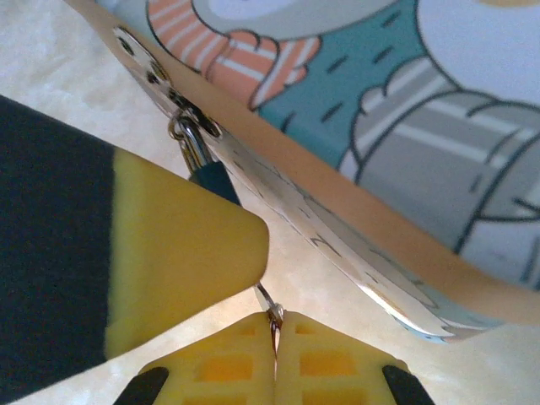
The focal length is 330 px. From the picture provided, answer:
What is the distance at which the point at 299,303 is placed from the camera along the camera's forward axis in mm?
123

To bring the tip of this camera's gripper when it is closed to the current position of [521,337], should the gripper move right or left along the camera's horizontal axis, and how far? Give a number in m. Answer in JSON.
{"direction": "right", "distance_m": 0.073}

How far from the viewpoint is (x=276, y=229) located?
13.7 centimetres

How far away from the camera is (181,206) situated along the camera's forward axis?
6.1 centimetres

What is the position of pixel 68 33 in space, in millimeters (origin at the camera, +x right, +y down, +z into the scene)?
(-162, -139, 264)

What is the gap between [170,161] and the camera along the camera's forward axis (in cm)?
17.2

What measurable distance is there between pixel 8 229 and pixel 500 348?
4.84 inches

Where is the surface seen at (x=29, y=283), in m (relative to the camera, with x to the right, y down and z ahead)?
(-0.036, 0.012, 0.049)

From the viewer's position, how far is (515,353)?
95 millimetres

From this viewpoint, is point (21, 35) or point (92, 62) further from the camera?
point (21, 35)

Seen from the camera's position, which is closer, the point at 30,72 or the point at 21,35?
the point at 30,72

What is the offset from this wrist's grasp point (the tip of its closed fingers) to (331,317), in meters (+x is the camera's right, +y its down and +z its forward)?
(0.021, 0.004, 0.024)

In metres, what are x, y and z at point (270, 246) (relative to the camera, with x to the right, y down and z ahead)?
(0.000, 0.017, 0.135)

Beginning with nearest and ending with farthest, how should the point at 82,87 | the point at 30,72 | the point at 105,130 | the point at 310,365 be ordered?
the point at 310,365, the point at 105,130, the point at 82,87, the point at 30,72

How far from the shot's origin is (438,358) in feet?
0.333

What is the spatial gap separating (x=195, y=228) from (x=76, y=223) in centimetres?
2.0

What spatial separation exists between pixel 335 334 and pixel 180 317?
37 millimetres

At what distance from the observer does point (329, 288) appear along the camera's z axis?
0.121m

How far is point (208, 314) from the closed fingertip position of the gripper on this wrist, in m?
0.050

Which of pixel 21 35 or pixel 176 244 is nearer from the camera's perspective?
pixel 176 244

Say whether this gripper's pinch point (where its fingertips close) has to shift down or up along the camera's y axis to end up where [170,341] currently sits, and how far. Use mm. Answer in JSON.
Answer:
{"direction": "down", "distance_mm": 21}

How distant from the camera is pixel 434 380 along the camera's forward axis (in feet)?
0.328

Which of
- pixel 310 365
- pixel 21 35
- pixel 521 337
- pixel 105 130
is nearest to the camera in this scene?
pixel 310 365

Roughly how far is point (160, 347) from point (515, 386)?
4.88 inches

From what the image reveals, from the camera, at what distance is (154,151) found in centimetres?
18.0

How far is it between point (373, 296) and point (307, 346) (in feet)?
0.134

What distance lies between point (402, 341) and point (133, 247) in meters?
0.091
